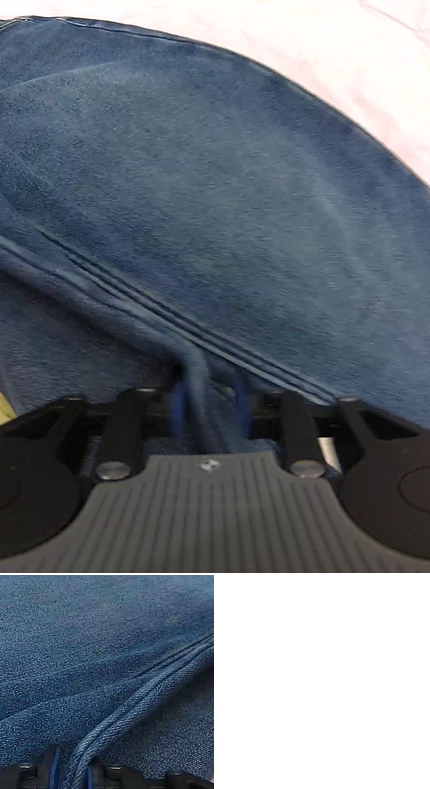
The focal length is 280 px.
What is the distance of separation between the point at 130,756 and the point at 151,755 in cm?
1.3

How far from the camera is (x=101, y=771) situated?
0.111m

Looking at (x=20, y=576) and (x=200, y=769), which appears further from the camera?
(x=20, y=576)

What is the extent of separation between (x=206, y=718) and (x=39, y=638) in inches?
4.96

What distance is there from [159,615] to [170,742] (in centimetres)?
10.4

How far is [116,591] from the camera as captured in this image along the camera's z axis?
222mm

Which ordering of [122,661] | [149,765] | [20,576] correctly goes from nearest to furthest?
1. [149,765]
2. [122,661]
3. [20,576]

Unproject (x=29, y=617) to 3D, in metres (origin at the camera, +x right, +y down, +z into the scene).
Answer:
(-0.057, -0.049, 0.196)

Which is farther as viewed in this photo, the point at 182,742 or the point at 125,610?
the point at 125,610

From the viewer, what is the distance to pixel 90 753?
5.09 inches

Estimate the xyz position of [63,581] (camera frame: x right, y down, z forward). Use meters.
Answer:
(-0.035, -0.085, 0.221)

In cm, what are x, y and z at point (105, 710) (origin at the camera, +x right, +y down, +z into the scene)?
(-0.1, 1.6, 15.3)

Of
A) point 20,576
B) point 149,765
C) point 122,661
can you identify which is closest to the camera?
point 149,765

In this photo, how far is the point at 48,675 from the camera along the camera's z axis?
16.7 centimetres

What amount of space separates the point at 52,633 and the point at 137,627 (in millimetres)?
63

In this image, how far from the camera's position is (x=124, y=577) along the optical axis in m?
0.234

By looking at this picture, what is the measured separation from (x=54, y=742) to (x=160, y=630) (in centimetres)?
11.8

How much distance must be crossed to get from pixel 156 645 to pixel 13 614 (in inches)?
4.29

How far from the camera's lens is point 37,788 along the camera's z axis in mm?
91

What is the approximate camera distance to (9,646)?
180 mm

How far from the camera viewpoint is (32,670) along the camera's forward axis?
6.72 inches

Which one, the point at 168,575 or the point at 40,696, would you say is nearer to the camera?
the point at 40,696

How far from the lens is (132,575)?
0.237 metres
